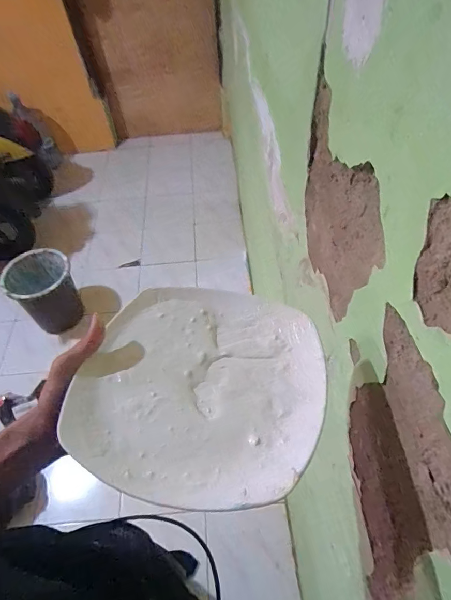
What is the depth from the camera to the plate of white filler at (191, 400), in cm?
37.5
